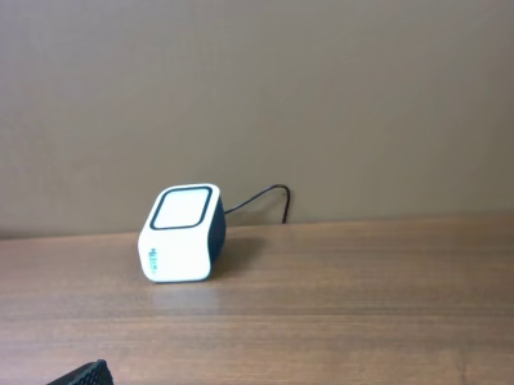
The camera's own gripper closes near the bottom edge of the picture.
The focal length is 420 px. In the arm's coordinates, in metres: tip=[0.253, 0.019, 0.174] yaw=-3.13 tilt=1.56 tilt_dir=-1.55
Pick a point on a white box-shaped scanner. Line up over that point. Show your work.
White box-shaped scanner: pixel (183, 231)
Where the gripper would land: below the picture
Error right in the picture ~ -0.174 m
Error up in the picture ~ 0.381 m
Picture right, in the arm's axes = (cos(yaw), sin(yaw)) = (cos(-3.13), sin(-3.13)) = (-1.000, -0.012)
Picture up, in the arm's axes = (-sin(yaw), cos(yaw)) = (0.012, -1.000)
Move = error right * picture right + error up * picture up = -0.174 * (-1.000, -0.012) + 0.381 * (0.012, -1.000) = (0.179, -0.379) m
Goal = tip + move = (0.253, 0.019) + (0.179, -0.379) = (0.432, -0.360) m
Length of the move = sqrt(0.179**2 + (-0.379)**2) = 0.419 m
Lined up before moving (within 0.02 m)? 0.419 >= 0.02, so no
